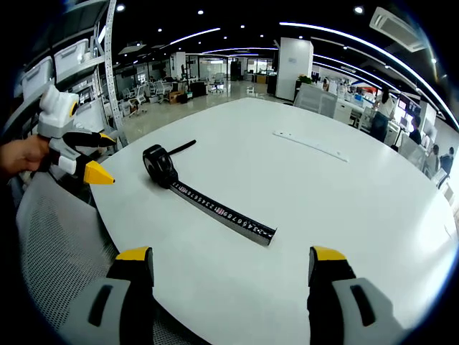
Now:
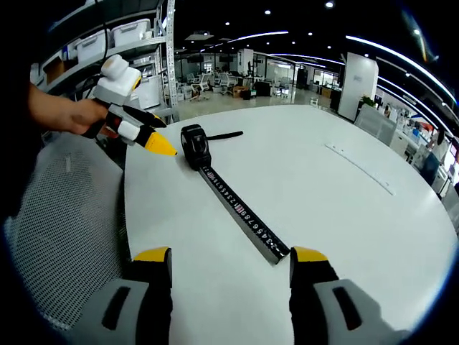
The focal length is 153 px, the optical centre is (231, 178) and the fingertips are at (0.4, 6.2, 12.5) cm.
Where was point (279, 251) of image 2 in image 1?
[267, 234]
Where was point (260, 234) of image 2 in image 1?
[246, 226]
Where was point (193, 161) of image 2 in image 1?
[163, 180]
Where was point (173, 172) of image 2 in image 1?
[146, 196]
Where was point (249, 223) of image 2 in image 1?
[234, 220]
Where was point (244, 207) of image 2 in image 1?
[224, 208]
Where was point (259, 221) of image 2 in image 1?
[241, 215]
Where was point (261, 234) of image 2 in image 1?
[247, 226]
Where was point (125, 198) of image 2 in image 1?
[109, 234]
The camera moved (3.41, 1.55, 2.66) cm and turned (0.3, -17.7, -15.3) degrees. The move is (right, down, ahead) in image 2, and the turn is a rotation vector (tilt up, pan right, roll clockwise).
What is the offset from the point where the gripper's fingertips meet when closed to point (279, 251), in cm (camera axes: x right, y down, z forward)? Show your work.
Same point in image 1: (267, 234)
Lens distortion: too large to triangulate
Depth by eye ≈ 17.5 cm
Right of the camera ≈ 6.3 cm
Down from the camera ≈ 9.6 cm
From the fingertips = (right, down, depth) − fingertips = (6.3, 9.6, 17.5) − (0.4, 6.2, 12.5) = (5.9, 3.4, 5.0) cm
Between the fingers? no
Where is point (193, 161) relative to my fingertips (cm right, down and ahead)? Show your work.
Same point in image 1: (163, 180)
Lens distortion: too large to triangulate
Depth by eye ≈ 31.3 cm
Right of the camera = (x − centre x) × depth / focal length = (193 − 231) × 31.3 / 153 = -7.8 cm
Down from the camera = (y − centre y) × depth / focal length = (161 − 178) × 31.3 / 153 = -3.5 cm
From the fingertips = (right, down, depth) − fingertips = (-7.8, -3.5, 31.3) − (0.4, 6.2, 12.5) = (-8.2, -9.7, 18.8) cm
Between the fingers? no
